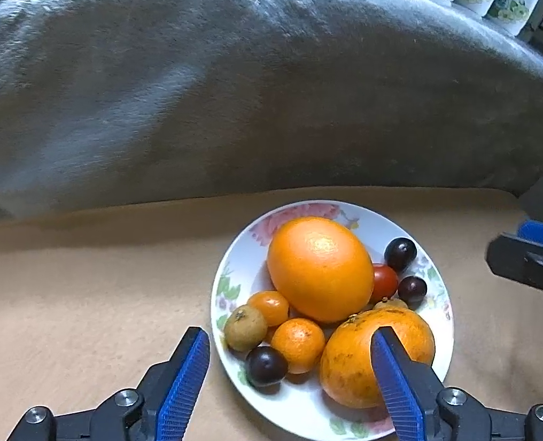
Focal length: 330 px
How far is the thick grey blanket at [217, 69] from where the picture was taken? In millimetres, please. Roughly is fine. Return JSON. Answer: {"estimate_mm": 167}
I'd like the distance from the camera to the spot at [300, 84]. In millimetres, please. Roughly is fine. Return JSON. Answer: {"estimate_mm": 188}
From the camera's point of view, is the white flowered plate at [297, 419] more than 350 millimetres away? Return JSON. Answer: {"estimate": false}
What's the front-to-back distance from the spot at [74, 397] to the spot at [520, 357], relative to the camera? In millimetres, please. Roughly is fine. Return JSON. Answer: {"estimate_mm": 62}
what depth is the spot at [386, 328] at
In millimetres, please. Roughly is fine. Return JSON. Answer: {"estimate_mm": 110}
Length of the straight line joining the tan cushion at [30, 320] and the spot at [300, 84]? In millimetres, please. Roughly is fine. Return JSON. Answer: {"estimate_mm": 254}
